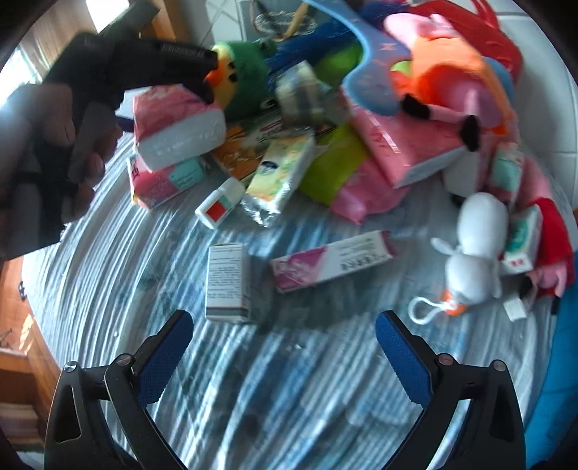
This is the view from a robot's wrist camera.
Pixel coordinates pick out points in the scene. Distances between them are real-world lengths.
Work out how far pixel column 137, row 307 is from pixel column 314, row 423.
19.9 cm.
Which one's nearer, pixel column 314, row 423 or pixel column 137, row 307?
Pixel column 314, row 423.
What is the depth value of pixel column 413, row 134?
15.1 cm.
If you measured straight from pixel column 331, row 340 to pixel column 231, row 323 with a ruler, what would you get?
8.3 cm.
